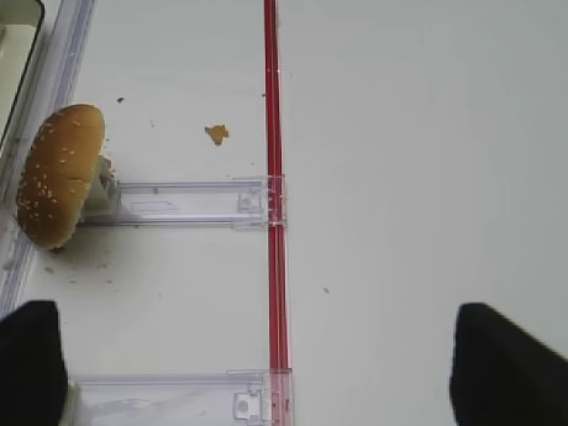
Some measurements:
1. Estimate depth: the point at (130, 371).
34.1 centimetres
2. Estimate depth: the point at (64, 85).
46.4 centimetres
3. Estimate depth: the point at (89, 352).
34.7 centimetres
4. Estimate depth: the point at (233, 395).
33.5 centimetres
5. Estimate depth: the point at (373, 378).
34.3 centimetres
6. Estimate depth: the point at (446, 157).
43.3 centimetres
